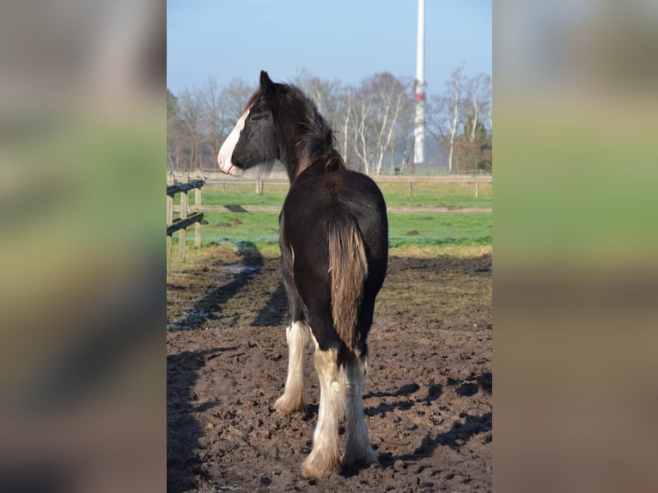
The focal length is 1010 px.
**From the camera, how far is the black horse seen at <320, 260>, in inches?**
Roughly 173.2 inches.

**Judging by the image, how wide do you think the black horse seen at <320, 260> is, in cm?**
That'd be about 46.4 centimeters.

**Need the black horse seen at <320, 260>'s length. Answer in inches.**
It measures roughly 66.9 inches.

